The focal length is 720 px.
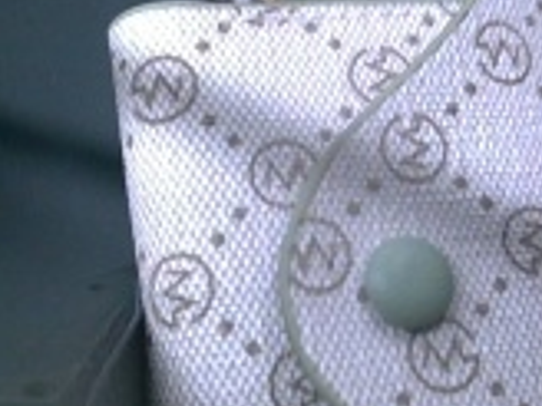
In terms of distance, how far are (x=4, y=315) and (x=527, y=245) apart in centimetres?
12.7

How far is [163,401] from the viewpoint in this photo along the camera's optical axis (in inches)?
3.23

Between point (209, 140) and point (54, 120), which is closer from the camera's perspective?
point (209, 140)

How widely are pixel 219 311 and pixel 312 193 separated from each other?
0.67 inches

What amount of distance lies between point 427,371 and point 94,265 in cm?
9.7

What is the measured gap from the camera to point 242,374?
79 millimetres

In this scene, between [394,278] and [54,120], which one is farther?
[54,120]

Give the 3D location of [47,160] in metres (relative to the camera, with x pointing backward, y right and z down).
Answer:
(-0.168, -0.050, -0.009)

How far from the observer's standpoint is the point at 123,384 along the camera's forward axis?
0.260 ft

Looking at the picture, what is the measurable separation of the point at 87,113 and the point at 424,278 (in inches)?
4.24

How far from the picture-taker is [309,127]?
3.33 inches

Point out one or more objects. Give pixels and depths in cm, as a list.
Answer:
- patterned pouch (381,335): 7.8 cm

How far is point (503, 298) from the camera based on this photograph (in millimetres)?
80

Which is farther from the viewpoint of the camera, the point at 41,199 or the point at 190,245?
the point at 41,199

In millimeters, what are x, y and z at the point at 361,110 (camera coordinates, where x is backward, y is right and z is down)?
(-85, 11, -11)

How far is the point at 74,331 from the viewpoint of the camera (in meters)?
0.082

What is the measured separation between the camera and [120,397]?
3.06 inches

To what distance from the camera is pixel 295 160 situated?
0.274 feet
